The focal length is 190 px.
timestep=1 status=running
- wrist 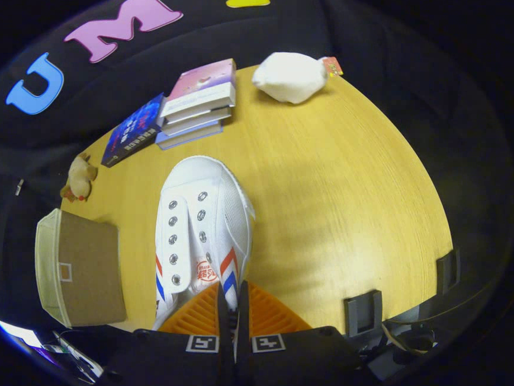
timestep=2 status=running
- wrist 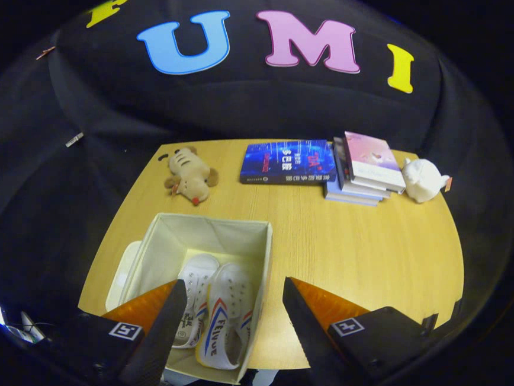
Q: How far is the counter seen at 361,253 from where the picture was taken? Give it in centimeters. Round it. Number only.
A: 39
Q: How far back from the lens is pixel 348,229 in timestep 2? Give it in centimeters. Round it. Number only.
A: 44
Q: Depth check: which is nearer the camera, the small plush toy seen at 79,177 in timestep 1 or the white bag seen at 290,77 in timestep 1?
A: white bag
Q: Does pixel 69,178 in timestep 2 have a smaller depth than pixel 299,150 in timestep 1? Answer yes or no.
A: No
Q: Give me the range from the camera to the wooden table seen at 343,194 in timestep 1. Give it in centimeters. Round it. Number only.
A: 28
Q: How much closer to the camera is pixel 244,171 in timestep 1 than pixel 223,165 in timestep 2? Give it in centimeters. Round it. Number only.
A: 32
